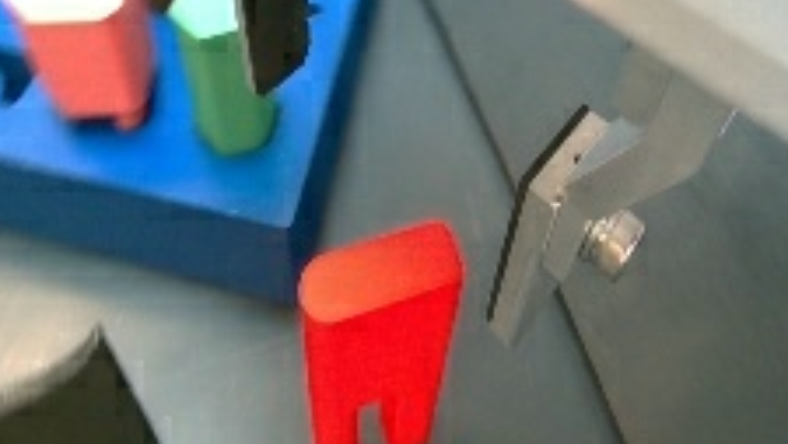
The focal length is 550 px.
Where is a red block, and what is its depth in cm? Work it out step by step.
Pixel: (376, 347)
Opposite edges: (306, 358), (449, 344)
Span in the image = √((449 - 306)² + (358 - 344)²) = 144 px
Actual span ≈ 5.2 cm
Distance = focal length · actual span / span in the image = 550 · 5.2 / 144 = 19.9 cm
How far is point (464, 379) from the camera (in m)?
0.270
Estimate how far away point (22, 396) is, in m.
0.197
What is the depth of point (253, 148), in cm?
26.8
